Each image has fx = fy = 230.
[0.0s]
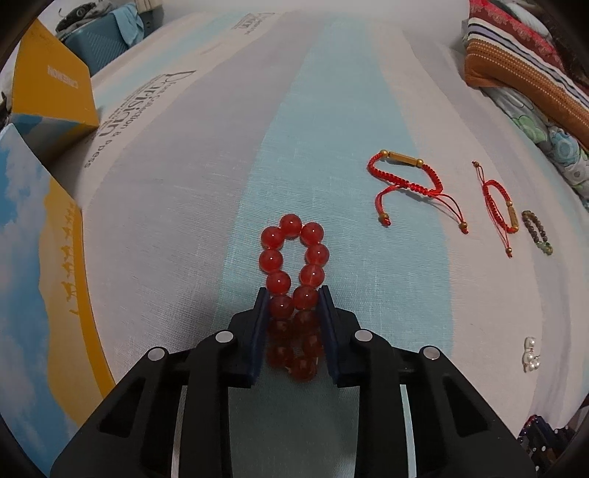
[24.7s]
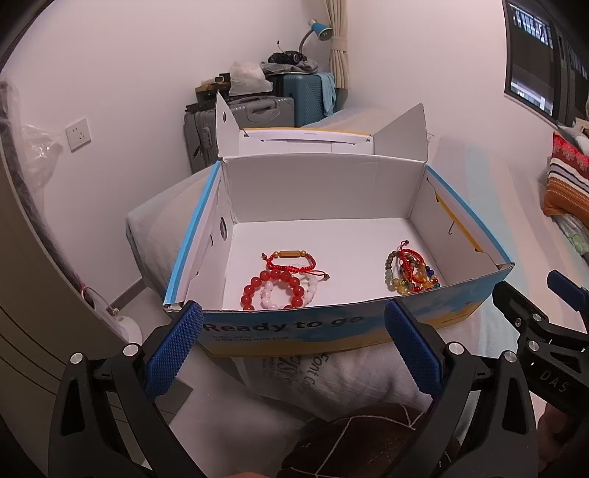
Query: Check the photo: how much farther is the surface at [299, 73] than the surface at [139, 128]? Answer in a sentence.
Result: Depth difference is 10.4 inches.
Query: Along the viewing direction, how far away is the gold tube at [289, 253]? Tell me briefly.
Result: Somewhere near 12.7 inches.
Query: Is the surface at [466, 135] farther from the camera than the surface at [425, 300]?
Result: yes
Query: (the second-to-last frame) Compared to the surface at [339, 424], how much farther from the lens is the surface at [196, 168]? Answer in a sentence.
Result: It's 2.8 inches farther away.
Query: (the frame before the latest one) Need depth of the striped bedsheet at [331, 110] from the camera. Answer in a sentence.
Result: That's 8.4 inches.
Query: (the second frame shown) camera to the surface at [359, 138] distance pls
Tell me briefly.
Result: 20.7 inches or so.
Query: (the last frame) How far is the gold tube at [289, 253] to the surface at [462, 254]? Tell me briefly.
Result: Around 9.8 inches.
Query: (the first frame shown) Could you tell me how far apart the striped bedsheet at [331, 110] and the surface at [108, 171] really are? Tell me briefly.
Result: Best guess: 9.6 inches.
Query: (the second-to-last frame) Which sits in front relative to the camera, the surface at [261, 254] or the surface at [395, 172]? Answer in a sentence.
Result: That's the surface at [261, 254].
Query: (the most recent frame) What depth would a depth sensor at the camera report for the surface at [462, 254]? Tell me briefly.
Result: 9.8 inches or so.
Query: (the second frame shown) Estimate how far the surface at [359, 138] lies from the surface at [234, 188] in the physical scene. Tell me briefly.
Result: 14.8 inches
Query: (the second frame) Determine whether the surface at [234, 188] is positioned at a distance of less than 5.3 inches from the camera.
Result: no
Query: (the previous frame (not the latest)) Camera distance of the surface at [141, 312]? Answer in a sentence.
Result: Its depth is about 4.4 inches.
